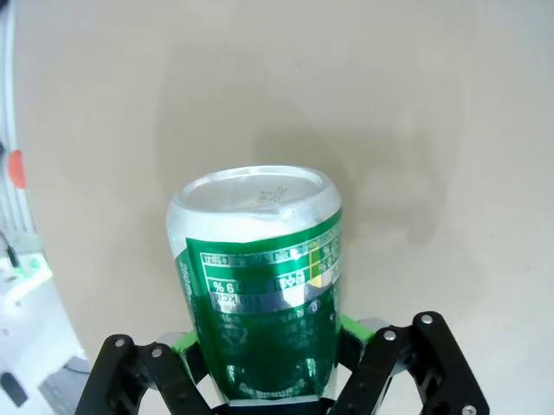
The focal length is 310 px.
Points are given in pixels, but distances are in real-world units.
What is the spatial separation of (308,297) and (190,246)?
0.036 meters

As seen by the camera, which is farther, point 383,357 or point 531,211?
point 531,211

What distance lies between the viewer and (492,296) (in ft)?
0.575

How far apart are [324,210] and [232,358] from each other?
0.179ft

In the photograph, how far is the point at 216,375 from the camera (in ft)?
0.325

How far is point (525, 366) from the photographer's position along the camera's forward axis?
165 mm

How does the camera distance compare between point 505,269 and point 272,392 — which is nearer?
point 272,392

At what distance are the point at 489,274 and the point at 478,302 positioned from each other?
0.022 meters

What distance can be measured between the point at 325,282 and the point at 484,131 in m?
0.152

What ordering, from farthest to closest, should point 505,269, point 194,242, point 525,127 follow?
point 505,269 → point 525,127 → point 194,242

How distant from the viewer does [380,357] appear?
0.088 m

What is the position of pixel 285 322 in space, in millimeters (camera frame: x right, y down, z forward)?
(2, 31, 85)

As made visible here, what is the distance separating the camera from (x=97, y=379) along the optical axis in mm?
79

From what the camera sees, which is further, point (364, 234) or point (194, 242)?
point (364, 234)

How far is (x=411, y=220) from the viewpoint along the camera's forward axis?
196mm

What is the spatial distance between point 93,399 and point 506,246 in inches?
9.10

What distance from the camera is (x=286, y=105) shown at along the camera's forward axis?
0.624 ft

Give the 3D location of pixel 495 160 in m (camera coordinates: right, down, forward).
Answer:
(0.136, -0.033, 0.160)

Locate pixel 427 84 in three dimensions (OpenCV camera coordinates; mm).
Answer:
(94, -81, 169)

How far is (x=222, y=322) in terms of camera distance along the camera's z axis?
87mm

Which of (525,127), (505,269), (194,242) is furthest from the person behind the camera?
(505,269)

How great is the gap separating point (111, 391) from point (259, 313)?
0.055 metres

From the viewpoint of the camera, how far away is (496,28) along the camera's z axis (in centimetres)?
13.6
